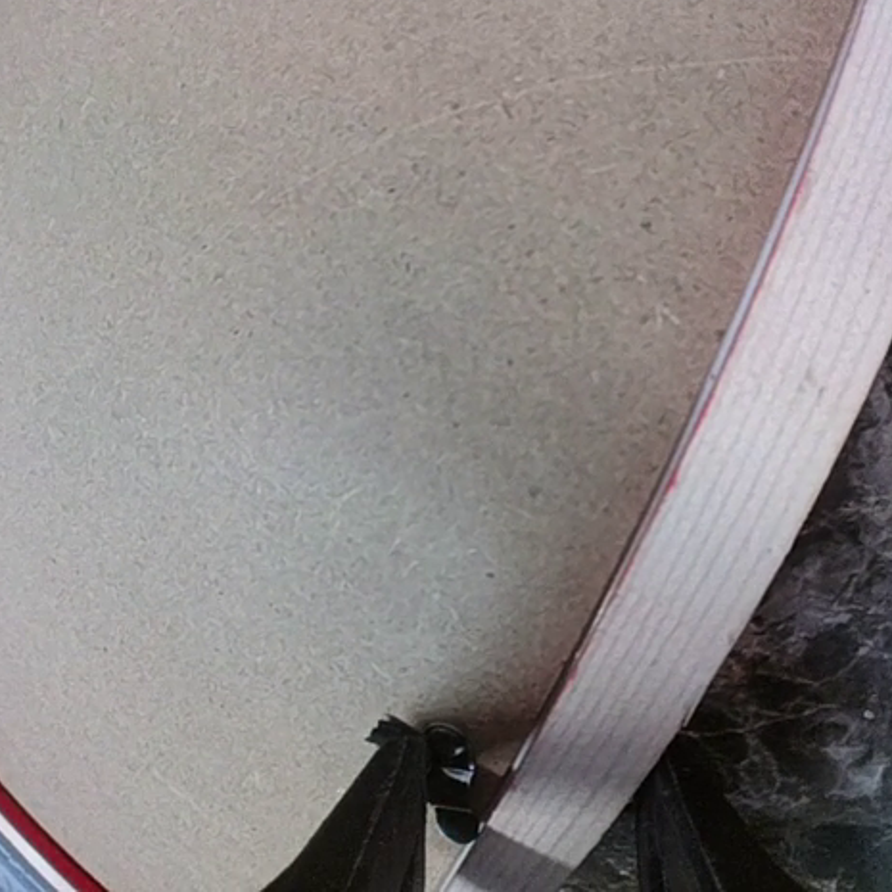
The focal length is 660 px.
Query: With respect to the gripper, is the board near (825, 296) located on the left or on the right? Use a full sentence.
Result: For alignment with the board near (825, 296), the direction of travel is right.
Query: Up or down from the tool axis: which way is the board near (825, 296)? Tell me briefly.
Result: Move the gripper up.
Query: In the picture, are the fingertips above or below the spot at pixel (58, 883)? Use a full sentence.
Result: In the picture, the fingertips are above the spot at pixel (58, 883).
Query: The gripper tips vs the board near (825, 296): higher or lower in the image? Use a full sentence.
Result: In the image, the gripper tips appear lower than the board near (825, 296).
